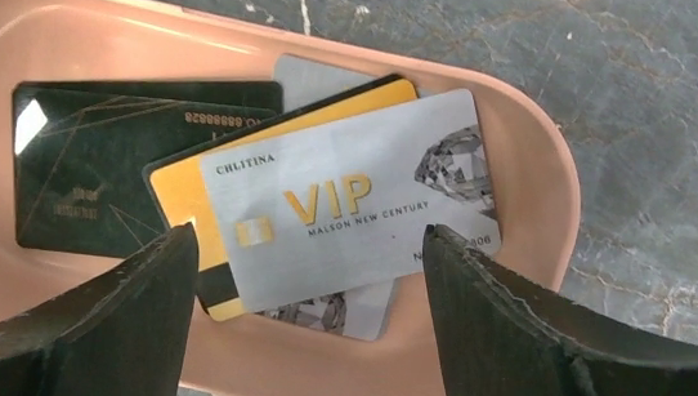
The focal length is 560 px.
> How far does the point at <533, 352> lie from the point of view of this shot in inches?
Approx. 3.0 inches.
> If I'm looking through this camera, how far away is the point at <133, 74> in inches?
Approx. 6.6 inches.
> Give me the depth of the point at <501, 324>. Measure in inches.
Approx. 3.5 inches.
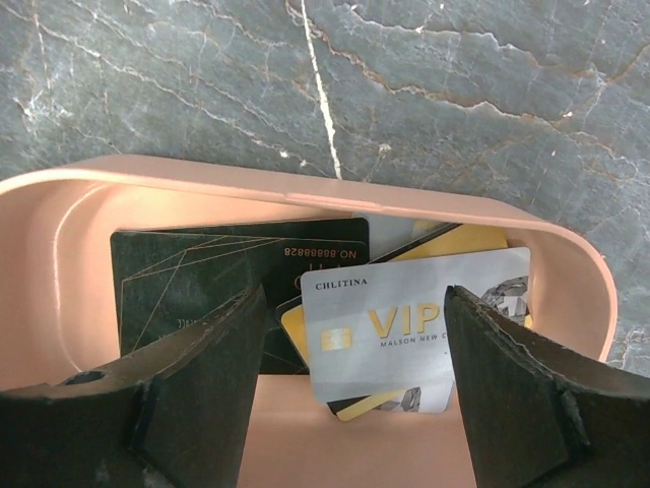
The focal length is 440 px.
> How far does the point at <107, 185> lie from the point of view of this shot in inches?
Approx. 5.7 inches.
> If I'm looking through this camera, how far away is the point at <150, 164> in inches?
Approx. 5.0 inches.
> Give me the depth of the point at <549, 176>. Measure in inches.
Approx. 6.3 inches.
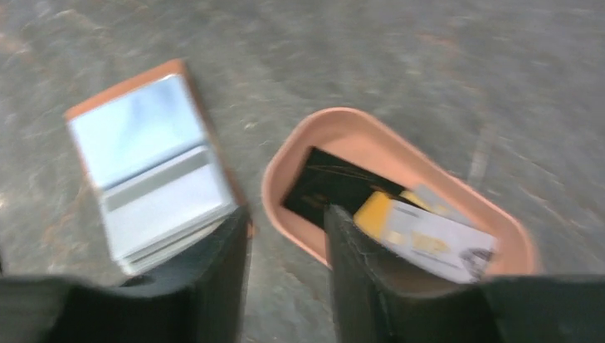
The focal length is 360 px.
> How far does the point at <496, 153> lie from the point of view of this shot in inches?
Approx. 11.7 inches.
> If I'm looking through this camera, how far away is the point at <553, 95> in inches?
Approx. 12.0 inches.
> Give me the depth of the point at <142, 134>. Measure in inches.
Approx. 10.9 inches.
